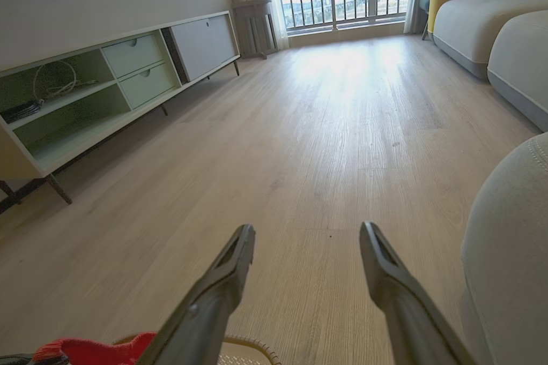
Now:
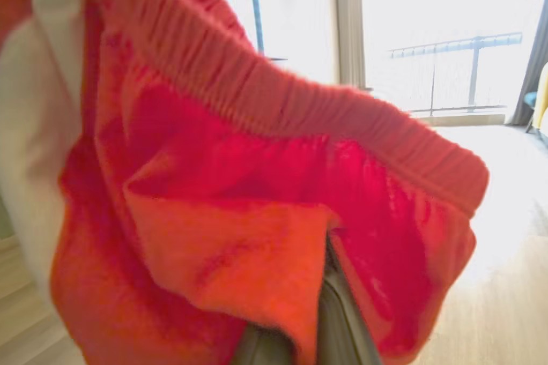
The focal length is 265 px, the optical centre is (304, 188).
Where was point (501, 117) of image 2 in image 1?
[401, 25]
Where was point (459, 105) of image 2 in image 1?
[361, 16]
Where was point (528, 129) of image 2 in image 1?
[424, 36]
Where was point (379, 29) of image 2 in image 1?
out of view
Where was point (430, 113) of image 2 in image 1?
[334, 27]
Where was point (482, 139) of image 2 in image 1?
[384, 50]
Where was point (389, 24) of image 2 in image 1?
out of view
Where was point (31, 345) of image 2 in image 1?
out of view
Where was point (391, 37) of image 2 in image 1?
out of view
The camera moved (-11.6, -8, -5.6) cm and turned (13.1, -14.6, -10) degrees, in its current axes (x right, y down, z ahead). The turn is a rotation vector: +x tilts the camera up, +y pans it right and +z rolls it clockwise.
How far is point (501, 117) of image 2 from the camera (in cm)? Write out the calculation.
Same point in image 1: (401, 25)
Lens distortion: small
Without the rotation = (401, 25) rotated by (-13.1, 14.6, 10) degrees = (496, 108)
Disparity in y = 108 - 117 = -9 px, too small to triangulate
Depth ~ 302.8 cm
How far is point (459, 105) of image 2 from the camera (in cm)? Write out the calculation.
Same point in image 1: (361, 16)
Lens distortion: small
Without the rotation = (361, 16) rotated by (-13.1, 14.6, 10) degrees = (451, 97)
Disparity in x = 451 - 459 = -8 px, too small to triangulate
Depth ~ 331.4 cm
